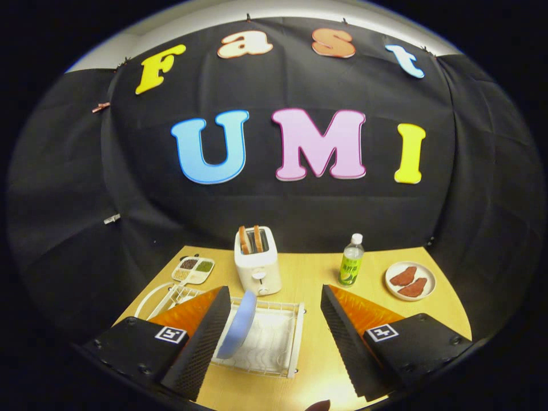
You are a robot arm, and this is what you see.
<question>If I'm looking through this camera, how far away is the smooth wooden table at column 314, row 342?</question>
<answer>~33.1 cm.</answer>
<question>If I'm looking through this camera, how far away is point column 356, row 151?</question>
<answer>~61.5 cm.</answer>
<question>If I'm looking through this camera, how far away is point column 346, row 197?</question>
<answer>~68.9 cm.</answer>
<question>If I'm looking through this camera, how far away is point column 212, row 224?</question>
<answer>~78.3 cm.</answer>
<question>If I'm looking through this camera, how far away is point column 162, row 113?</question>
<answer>~59.2 cm.</answer>
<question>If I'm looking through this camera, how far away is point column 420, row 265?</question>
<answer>~50.2 cm.</answer>
